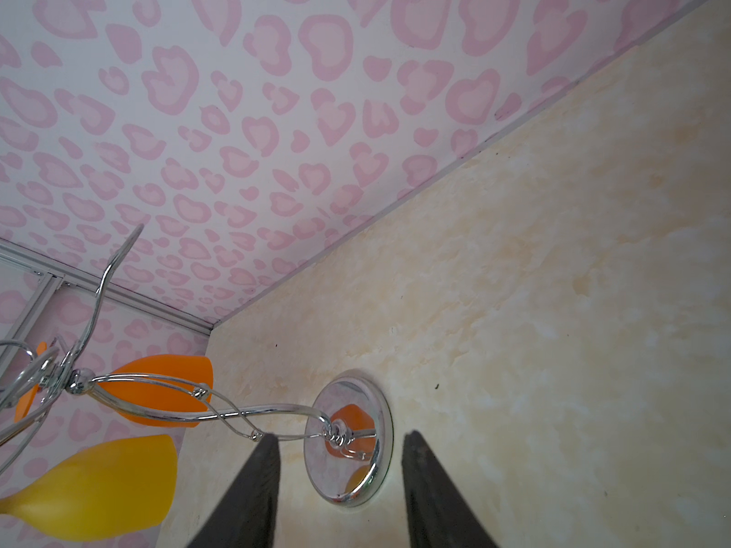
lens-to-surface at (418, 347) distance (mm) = 405
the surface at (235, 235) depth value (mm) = 649
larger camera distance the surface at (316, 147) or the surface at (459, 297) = surface at (316, 147)
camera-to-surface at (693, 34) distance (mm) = 357
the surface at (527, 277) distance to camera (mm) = 356
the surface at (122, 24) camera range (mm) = 365
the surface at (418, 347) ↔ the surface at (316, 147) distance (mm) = 337
